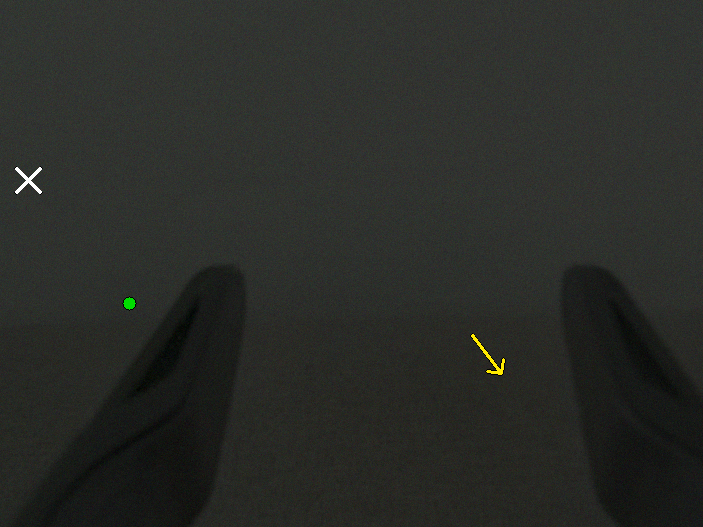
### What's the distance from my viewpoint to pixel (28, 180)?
Approximately 0.64m.

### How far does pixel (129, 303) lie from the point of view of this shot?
The camera is 0.68m from pixel (129, 303).

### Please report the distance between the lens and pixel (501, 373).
0.39m from the camera.

